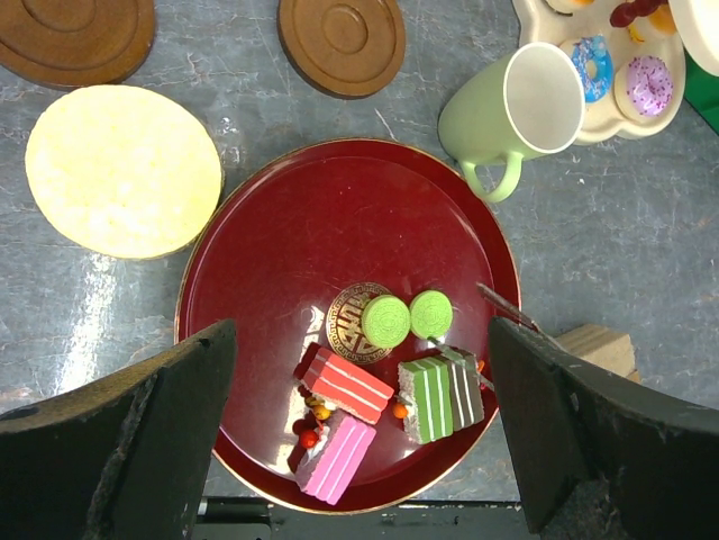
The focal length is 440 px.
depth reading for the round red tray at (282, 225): 34.5 centimetres.
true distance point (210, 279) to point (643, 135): 50.0 centimetres.
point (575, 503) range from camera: 8.6 centimetres.
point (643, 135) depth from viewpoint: 50.6 centimetres.
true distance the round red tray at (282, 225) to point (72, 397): 26.7 centimetres.
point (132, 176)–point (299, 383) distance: 19.4 centimetres.
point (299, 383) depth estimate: 35.4 centimetres.
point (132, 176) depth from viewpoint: 26.8 centimetres.
